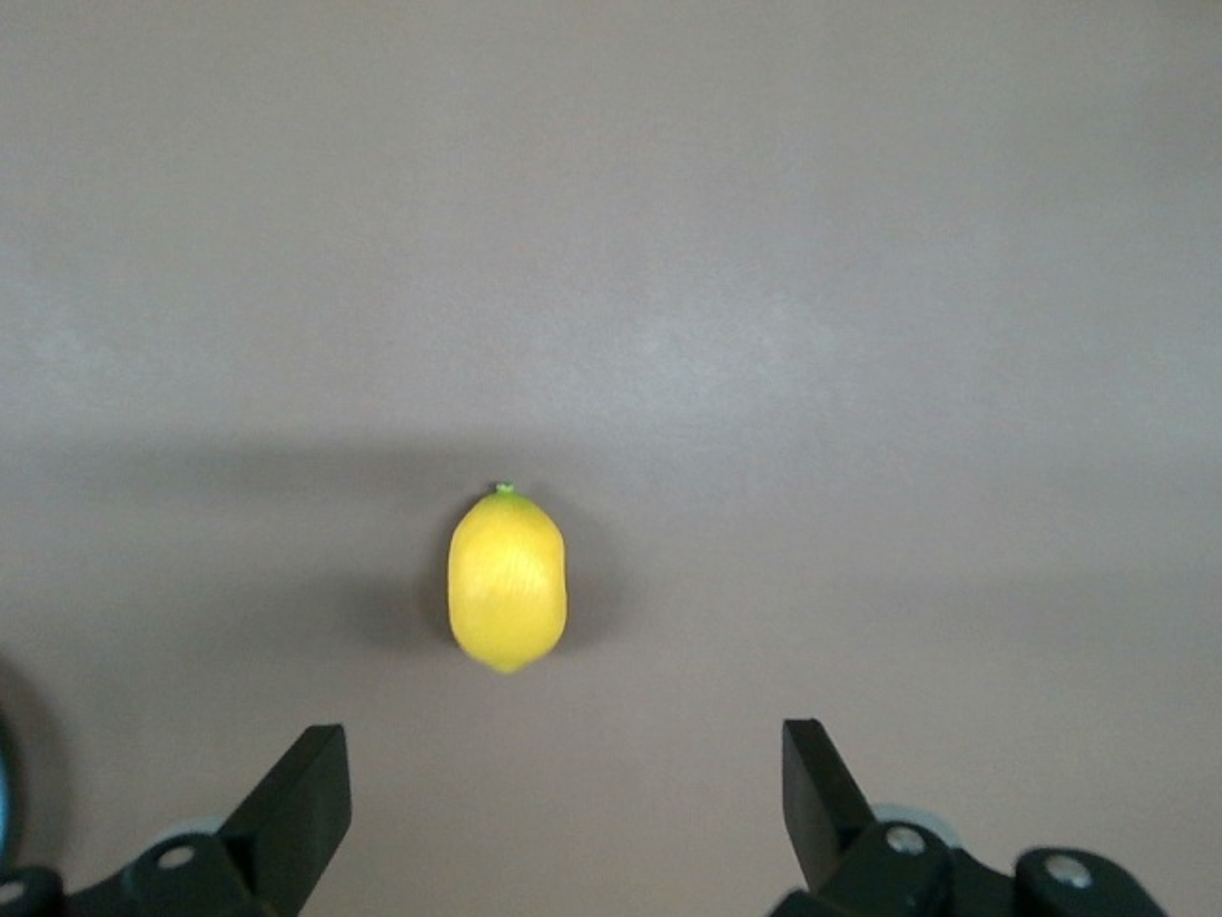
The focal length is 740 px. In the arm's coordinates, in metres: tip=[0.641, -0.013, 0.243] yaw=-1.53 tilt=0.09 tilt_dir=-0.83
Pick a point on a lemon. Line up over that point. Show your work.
Lemon: at (506, 545)
Spot straight below the gripper: (560, 560)
Offset right in the picture: about -0.026 m
Offset up in the picture: about 0.010 m
Picture right, in the arm's axes = (cos(yaw), sin(yaw)) = (cos(-1.53), sin(-1.53)) = (0.041, -0.999)
Picture up, in the arm's axes = (-sin(yaw), cos(yaw)) = (0.999, 0.041)
Move = offset right * picture right + offset up * picture up = -0.026 * (0.041, -0.999) + 0.010 * (0.999, 0.041) = (0.009, 0.026) m
Goal = tip + move = (0.641, -0.013) + (0.009, 0.026) = (0.650, 0.013) m
Distance to move = sqrt(0.009^2 + 0.026^2) = 0.028 m
Lined up already (within 0.02 m)? 0.028 >= 0.02, so no
